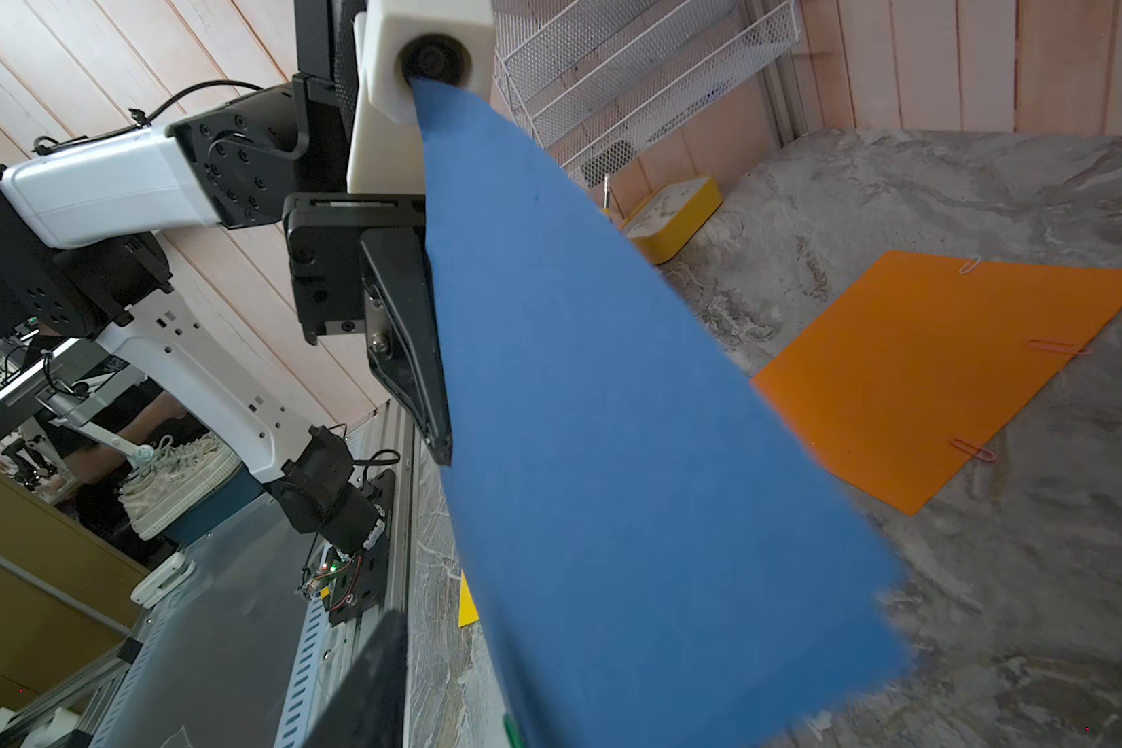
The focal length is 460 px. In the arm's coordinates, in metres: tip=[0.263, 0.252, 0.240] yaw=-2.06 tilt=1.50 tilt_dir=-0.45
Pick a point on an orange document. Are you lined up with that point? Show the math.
Orange document: pixel (939, 367)
Going straight down, the gripper lands: below the picture
Gap right in the picture ≈ 0.228 m
Gap up in the picture ≈ 0.225 m
Picture right, in the arm's axes = (cos(yaw), sin(yaw)) = (cos(-2.06), sin(-2.06)) = (-0.470, -0.883)
Picture up, in the arm's axes = (-sin(yaw), cos(yaw)) = (0.883, -0.470)
Move = gap right · picture right + gap up · picture up = 0.228 · (-0.470, -0.883) + 0.225 · (0.883, -0.470) = (0.092, -0.307) m
Goal = tip + move = (0.263, 0.252) + (0.092, -0.307) = (0.355, -0.055) m
Length of the move = √(0.092² + (-0.307)²) = 0.320 m
Lined up (within 0.02 m)? 0.320 ≥ 0.02, so no
